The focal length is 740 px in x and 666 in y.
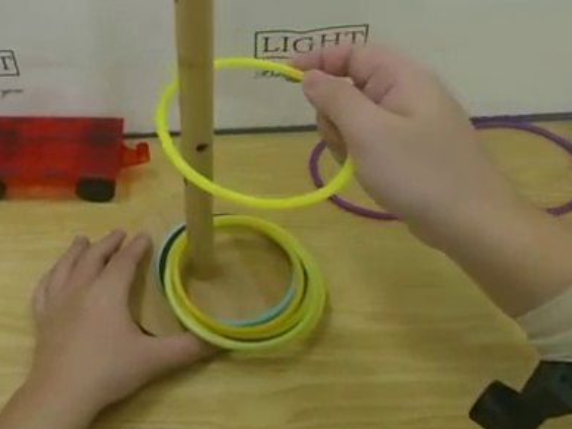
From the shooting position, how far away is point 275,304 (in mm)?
592

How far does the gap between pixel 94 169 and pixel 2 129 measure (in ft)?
0.325

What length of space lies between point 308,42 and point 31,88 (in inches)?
9.49

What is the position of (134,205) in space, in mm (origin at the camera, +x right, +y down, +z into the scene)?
(-127, -6, 641)

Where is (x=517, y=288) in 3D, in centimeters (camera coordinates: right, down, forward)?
(10.4, 3.6, 40.8)

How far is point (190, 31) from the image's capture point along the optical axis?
36.1 cm

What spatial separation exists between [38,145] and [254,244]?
0.214m

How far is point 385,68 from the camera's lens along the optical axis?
16.44 inches

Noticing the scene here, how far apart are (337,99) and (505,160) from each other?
1.019ft

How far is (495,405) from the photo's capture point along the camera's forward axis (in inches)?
17.10

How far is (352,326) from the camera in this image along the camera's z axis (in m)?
0.599

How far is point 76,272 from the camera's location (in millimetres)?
560

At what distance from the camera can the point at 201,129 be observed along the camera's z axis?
43.5 centimetres

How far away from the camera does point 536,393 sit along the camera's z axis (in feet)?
1.370

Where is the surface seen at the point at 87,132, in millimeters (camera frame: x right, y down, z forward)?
(-175, -79, 656)

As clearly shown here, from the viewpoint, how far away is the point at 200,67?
385 mm
